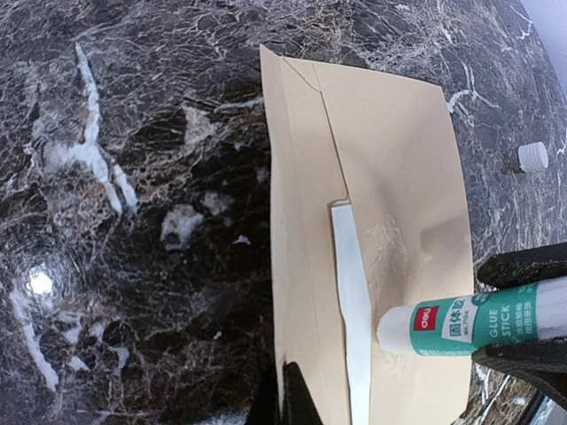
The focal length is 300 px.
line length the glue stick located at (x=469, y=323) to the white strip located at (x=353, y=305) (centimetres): 4.9
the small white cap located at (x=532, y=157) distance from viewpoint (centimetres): 18.8
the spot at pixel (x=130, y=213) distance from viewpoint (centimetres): 9.4
